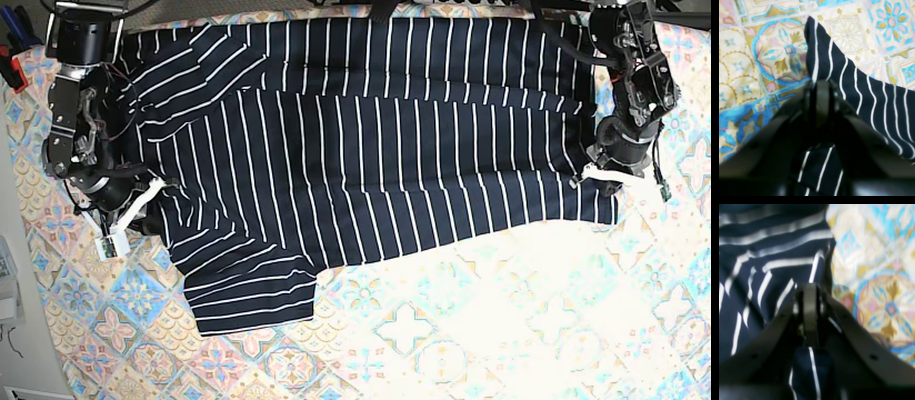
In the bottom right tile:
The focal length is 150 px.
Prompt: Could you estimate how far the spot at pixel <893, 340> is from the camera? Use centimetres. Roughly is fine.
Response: 16

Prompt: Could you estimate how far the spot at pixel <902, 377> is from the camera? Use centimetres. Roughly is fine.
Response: 5

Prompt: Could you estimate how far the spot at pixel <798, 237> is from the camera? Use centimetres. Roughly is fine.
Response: 18

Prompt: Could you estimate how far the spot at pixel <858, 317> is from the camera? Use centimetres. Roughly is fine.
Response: 17

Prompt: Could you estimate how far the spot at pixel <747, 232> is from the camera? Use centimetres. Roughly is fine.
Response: 18

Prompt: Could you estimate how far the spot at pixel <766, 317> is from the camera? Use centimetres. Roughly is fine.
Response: 16

